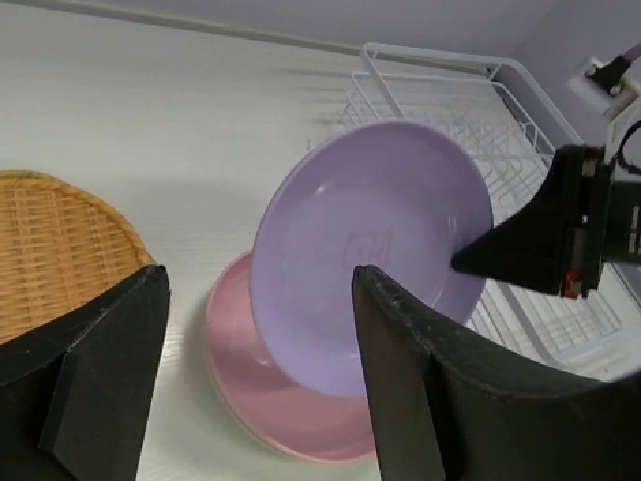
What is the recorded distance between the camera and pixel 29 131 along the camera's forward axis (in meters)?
0.47

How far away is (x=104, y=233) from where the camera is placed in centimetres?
41.9

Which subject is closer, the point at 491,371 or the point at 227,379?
the point at 491,371

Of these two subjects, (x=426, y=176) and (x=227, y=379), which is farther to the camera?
(x=227, y=379)

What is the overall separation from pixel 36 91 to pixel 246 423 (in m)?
0.37

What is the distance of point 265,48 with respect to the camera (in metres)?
0.71

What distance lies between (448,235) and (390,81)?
18.54 inches

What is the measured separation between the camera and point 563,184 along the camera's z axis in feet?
1.17

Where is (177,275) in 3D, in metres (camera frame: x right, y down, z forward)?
(-0.126, 0.031, 0.463)

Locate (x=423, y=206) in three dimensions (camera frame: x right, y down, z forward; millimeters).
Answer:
(75, -25, 397)

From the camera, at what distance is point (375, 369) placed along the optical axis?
0.12m

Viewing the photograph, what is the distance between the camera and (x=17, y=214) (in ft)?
1.30

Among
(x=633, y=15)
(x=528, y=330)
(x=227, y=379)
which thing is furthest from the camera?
(x=633, y=15)

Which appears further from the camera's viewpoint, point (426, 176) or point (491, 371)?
point (426, 176)

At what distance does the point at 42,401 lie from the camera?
0.232 ft

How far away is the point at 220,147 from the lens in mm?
572

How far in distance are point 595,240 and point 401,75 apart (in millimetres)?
529

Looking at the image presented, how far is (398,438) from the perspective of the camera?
101 mm

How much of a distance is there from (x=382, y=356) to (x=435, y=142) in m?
0.28

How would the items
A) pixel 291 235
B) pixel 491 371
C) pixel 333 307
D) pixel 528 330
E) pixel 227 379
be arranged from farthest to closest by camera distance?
pixel 528 330 > pixel 227 379 > pixel 333 307 > pixel 291 235 > pixel 491 371

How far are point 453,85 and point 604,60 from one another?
229mm

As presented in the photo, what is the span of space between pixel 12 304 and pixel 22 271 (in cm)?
2.7

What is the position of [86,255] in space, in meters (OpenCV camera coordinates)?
(-0.185, 0.012, 0.409)
